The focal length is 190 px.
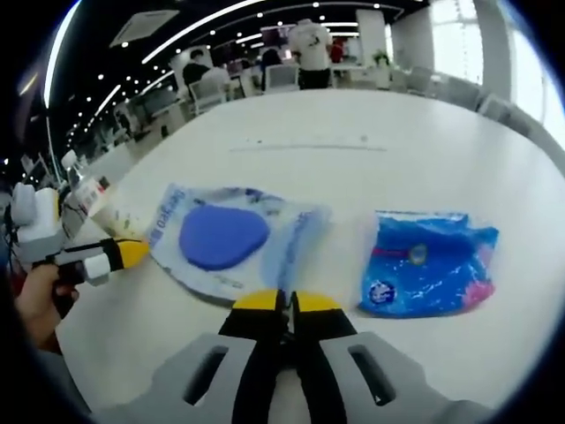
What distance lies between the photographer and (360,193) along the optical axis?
0.658 ft

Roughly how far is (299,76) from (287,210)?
2455 mm

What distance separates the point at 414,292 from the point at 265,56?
251.5 centimetres

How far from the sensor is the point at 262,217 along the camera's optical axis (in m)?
0.186

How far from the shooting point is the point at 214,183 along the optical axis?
0.270 meters

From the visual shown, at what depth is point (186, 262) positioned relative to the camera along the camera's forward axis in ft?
0.514

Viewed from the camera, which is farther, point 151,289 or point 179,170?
point 179,170

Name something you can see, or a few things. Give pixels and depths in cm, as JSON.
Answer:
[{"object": "blue printed pouch", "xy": [427, 262], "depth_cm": 11.1}]

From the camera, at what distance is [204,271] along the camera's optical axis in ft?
0.484

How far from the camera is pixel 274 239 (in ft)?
0.541

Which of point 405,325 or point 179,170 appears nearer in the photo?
point 405,325

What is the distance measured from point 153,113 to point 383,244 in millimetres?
5649

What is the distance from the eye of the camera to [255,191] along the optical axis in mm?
224

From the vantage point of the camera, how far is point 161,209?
20.9 centimetres

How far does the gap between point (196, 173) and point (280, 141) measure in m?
0.165

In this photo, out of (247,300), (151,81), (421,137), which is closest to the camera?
(247,300)

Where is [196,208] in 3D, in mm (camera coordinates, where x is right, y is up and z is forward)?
(-112, -1, 216)

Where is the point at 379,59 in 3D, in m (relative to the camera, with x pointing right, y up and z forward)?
(1.426, 2.289, 1.930)
